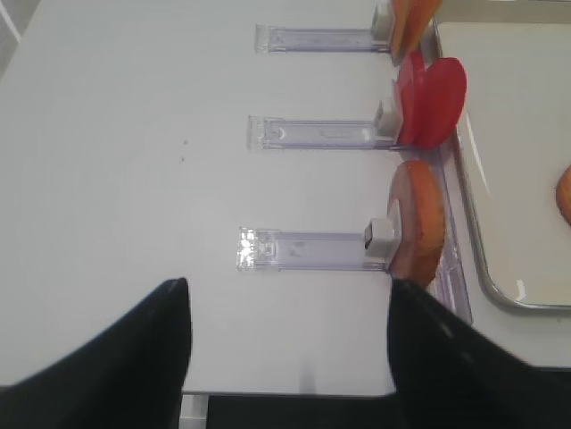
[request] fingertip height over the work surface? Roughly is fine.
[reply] 9 inches
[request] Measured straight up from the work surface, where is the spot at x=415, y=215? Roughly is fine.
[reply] 4 inches
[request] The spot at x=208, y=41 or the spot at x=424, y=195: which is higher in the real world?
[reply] The spot at x=424, y=195
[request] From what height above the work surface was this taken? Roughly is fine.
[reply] 14 inches
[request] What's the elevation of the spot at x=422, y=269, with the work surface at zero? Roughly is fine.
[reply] 3 inches
